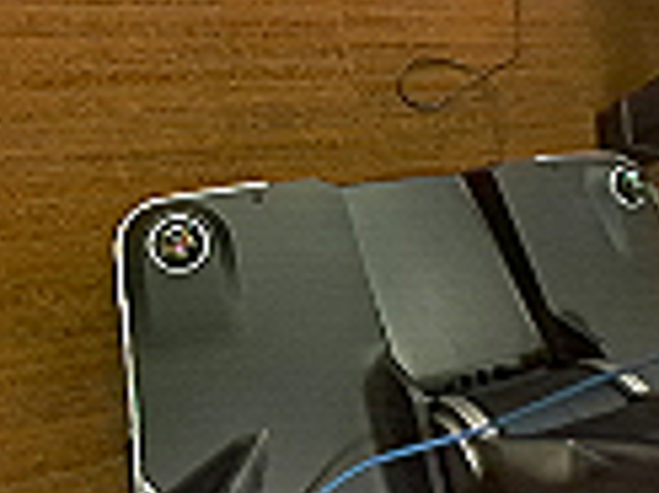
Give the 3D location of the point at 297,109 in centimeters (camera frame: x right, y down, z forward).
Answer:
(-4.9, -20.9, 74.2)

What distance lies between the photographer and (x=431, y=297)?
20.56 inches

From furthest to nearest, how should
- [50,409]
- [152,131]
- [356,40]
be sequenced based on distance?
[356,40]
[152,131]
[50,409]

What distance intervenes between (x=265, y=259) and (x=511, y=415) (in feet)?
0.819

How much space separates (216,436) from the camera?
405mm

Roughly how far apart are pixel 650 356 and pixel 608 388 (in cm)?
20.1

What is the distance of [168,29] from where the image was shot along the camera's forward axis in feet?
2.615

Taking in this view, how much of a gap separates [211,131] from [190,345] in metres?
0.341

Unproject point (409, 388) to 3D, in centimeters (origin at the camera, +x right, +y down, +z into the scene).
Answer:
(7.1, 12.5, 42.7)

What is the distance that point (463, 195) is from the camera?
605 mm

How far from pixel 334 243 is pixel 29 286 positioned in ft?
1.119

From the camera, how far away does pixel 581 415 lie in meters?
0.363

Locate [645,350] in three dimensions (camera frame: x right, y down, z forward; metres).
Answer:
(0.353, 0.117, 0.536)

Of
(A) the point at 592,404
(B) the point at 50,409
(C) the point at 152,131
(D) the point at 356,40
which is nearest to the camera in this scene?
(A) the point at 592,404

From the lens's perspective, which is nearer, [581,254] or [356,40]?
[581,254]

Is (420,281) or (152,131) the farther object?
(152,131)

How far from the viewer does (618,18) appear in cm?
93.3

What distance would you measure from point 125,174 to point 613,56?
2.937 ft

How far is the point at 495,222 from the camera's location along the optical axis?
57.4 cm

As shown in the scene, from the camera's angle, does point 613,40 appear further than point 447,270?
Yes

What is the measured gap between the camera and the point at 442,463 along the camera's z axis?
1.260 feet

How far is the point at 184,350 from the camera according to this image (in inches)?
16.59

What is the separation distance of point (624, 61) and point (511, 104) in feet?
1.108
